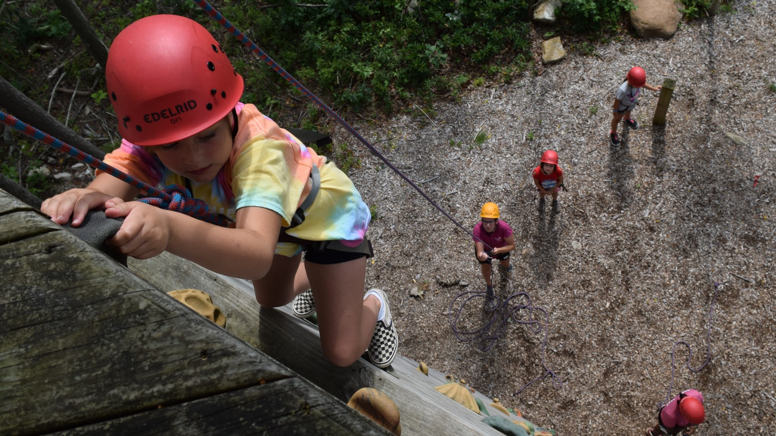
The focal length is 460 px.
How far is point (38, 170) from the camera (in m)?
6.605
